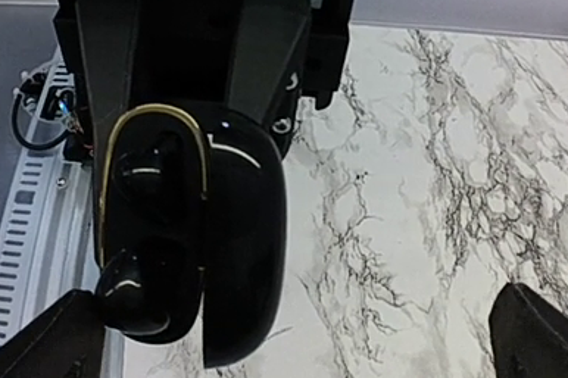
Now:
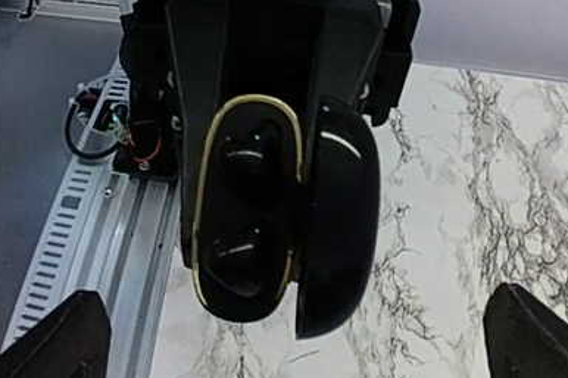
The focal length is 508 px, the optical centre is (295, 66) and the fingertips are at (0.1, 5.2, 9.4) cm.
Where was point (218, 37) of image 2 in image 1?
[128, 33]
